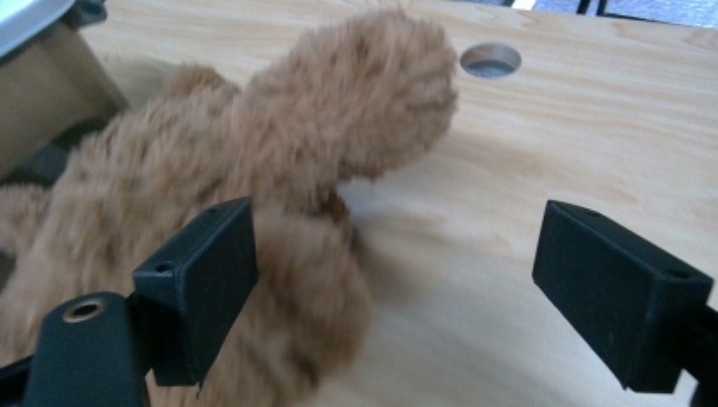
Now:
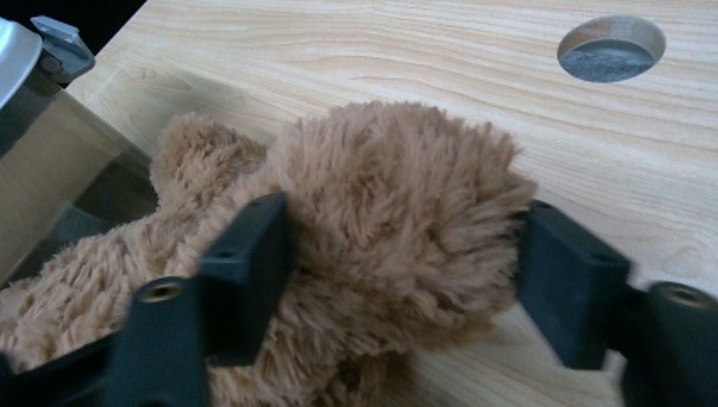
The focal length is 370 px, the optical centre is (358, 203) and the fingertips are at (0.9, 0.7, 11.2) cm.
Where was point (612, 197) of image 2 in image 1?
[493, 139]
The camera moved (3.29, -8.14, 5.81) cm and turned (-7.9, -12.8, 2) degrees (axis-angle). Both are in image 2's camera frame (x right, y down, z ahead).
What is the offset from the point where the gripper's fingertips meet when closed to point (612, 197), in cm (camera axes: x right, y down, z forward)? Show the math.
Same point in image 1: (493, 139)
Lens distortion: small
Without the rotation = (493, 139) rotated by (7.9, 12.8, -2) degrees = (601, 66)
Shift in y = 66 - 197 = -131 px
Pixels from centre = 66 - 203 = -137 px
Depth = (focal length * move down - pixels from centre * move ahead) / shift = (370 * (-8.14) - (-137) * 5.81) / (-131) = (-3011.8 - (-795.97)) / (-131) = -2215.83 / (-131) = 16.9 cm
Right of the camera = (x - centre x) * depth / focal length = (612 - 358) * 16.9 / 370 = 11.6 cm
Down from the camera = (y - centre y) * depth / focal length = (197 - 203) * 16.9 / 370 = -0.3 cm
From the fingertips = (right, down, depth) - fingertips = (11.6, -0.3, 16.9) - (0.9, 0.7, 11.2) = (10.7, -1.0, 5.7) cm
Between the fingers? no
